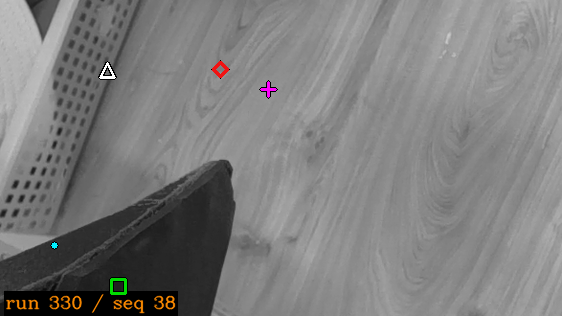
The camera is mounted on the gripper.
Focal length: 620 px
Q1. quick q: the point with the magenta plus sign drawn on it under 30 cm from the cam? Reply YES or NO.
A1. NO

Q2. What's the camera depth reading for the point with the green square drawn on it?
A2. approx. 9.8 cm

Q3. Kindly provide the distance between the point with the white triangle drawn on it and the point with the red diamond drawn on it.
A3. approx. 9.7 cm

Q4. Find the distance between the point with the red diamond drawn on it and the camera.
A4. approx. 51.4 cm

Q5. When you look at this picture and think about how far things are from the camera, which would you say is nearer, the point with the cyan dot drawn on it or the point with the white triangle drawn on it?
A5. the point with the cyan dot drawn on it

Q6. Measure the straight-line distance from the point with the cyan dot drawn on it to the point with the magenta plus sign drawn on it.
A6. approx. 39.7 cm

